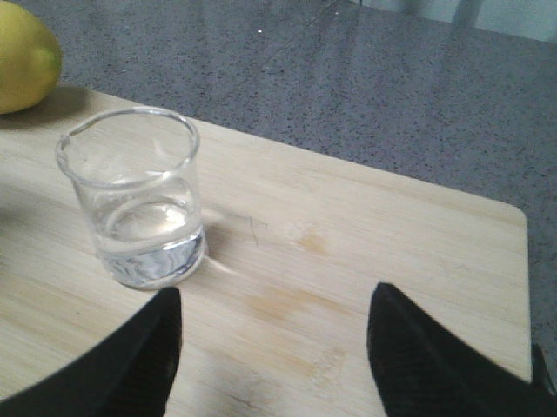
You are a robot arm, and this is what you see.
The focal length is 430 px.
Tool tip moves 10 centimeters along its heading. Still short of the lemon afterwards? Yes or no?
yes
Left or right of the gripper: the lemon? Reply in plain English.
To bring the tool in line with the lemon, nudge it left.
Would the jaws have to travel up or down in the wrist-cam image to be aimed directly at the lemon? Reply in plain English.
In my own camera frame, to point at the lemon I have to go up.
